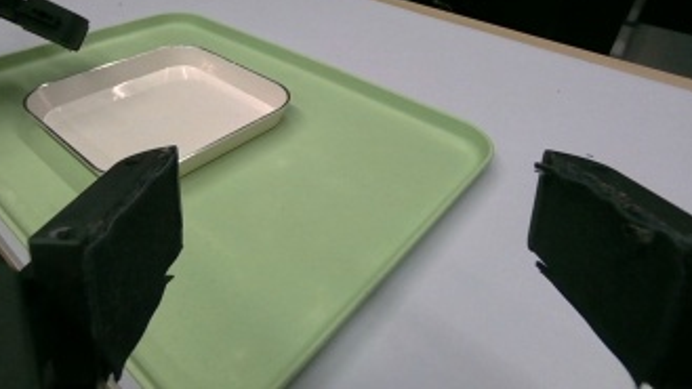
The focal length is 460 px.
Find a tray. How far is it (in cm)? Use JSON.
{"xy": [173, 95], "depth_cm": 37.3}
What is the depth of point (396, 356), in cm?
20.0
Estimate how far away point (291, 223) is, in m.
0.259
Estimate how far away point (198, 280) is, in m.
0.224
